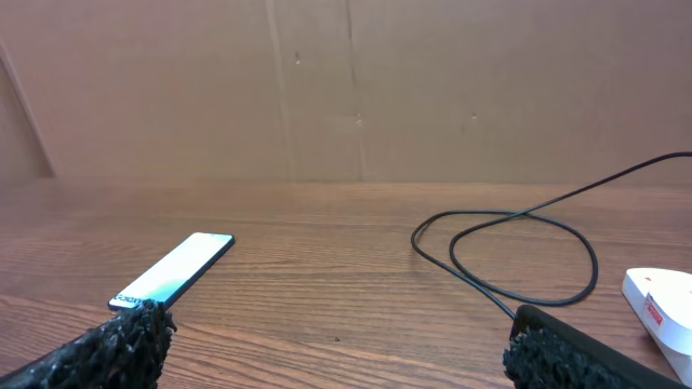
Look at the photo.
required lateral move for the white adaptor = Right.
camera depth of the phone = 0.437m.
the white adaptor depth (from camera) = 0.274m.
the phone horizontal side vs hand = Left.
